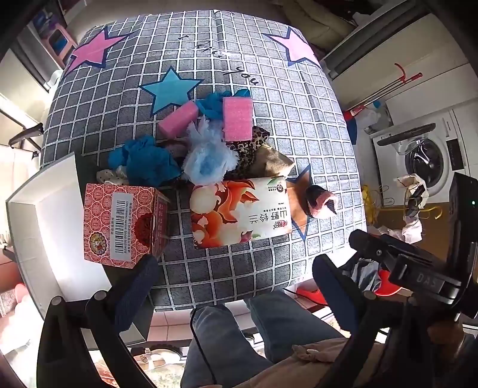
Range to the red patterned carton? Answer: 14.2 centimeters
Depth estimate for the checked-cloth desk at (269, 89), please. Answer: 35.4 centimeters
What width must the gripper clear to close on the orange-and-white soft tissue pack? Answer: 8.7 centimeters
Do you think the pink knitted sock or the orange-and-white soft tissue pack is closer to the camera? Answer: the orange-and-white soft tissue pack
